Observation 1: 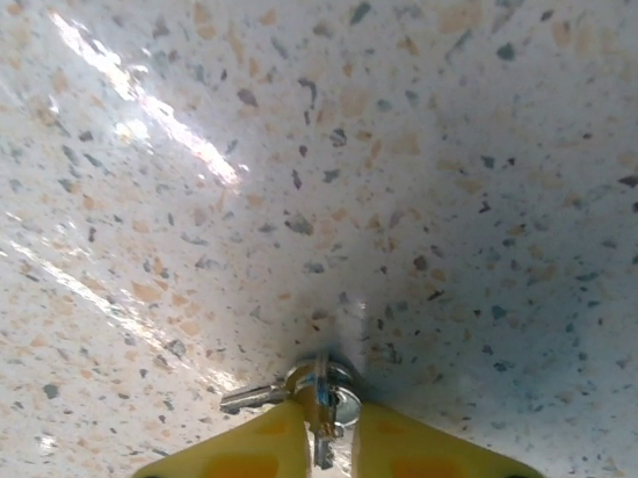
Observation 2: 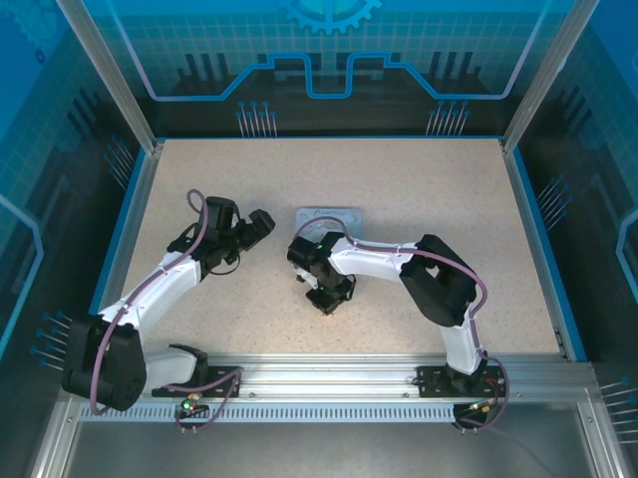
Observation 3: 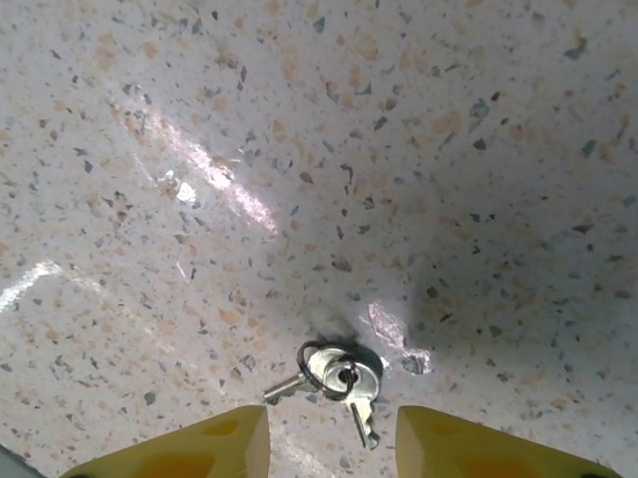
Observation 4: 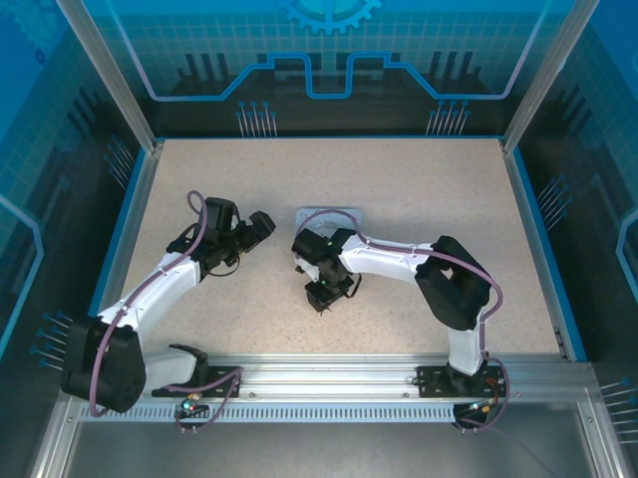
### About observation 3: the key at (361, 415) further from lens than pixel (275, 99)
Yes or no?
yes

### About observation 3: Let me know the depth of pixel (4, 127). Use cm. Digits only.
10.6

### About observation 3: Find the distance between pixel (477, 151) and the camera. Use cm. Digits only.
8.6

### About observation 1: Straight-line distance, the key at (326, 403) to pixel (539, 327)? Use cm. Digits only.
4.1

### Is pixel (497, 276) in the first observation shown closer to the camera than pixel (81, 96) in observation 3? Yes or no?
yes

